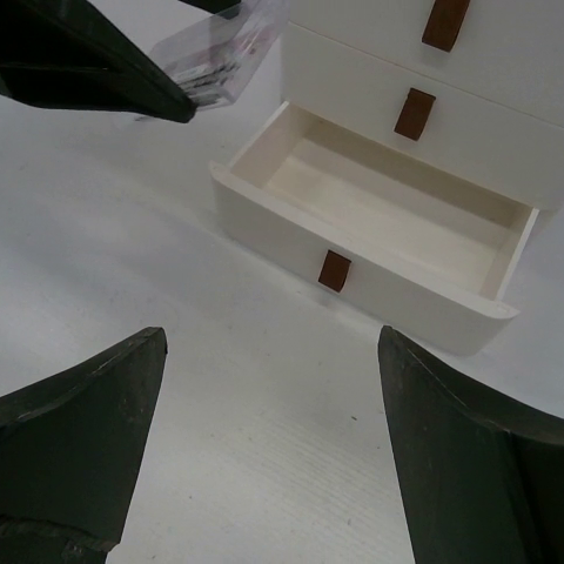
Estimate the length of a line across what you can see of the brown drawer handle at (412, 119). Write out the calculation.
True size ≈ 3.4 cm
Edge pixels: (405, 137), (423, 93)
Apparent size = sqrt((423 - 405)^2 + (137 - 93)^2) = 48 px
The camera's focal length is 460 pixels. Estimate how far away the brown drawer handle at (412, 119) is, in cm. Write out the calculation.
Distance = focal length * true size / apparent size = 460 * 3.4 / 48 = 32.6 cm
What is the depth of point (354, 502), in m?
0.332
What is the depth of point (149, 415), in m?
0.134
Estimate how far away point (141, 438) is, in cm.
12.6
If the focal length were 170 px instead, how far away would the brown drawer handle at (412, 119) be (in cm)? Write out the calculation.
Distance = focal length * true size / apparent size = 170 * 3.4 / 48 = 12.0 cm
